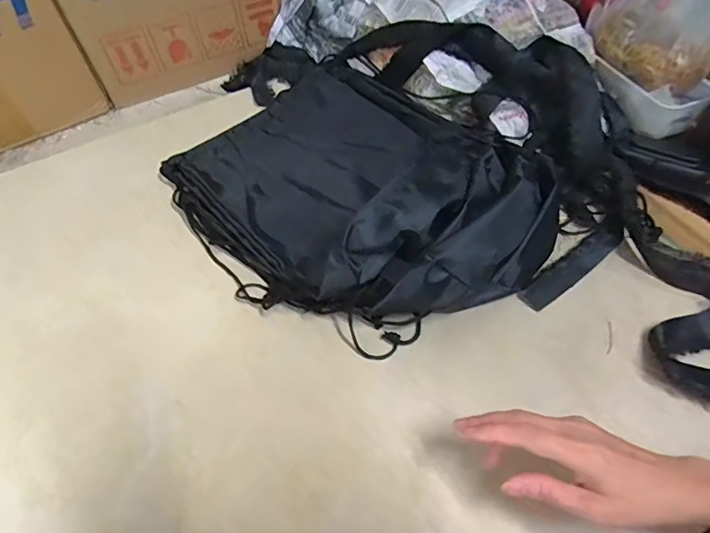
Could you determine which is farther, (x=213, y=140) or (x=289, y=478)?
(x=213, y=140)

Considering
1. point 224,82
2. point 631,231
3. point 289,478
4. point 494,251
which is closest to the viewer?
point 289,478

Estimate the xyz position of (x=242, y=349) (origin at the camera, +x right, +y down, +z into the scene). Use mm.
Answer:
(-117, 87, 503)

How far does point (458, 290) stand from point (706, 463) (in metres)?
0.229

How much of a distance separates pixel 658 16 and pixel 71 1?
0.750 metres

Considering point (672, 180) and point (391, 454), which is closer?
point (391, 454)

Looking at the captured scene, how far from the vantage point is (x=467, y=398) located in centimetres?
46.3

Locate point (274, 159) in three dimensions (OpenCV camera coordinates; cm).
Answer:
(-10.9, -14.7, 66.1)

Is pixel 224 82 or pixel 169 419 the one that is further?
pixel 224 82

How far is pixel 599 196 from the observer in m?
0.567

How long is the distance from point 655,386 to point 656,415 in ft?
0.089

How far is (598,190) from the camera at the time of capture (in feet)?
1.866

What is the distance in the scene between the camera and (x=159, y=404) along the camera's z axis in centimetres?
47.2

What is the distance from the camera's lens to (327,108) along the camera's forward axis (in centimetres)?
70.6

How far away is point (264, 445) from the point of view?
17.26 inches

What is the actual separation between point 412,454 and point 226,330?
0.759ft

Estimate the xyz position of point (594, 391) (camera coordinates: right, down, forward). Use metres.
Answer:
(0.224, 0.118, 0.454)

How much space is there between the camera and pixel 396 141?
0.649m

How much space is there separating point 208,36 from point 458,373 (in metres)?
0.648

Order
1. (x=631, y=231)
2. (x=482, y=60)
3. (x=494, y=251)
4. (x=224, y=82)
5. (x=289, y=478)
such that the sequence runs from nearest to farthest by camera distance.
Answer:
(x=289, y=478) < (x=494, y=251) < (x=631, y=231) < (x=482, y=60) < (x=224, y=82)

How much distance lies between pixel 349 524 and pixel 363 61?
59.1 cm

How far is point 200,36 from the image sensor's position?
30.10 inches

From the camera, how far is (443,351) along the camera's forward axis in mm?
488
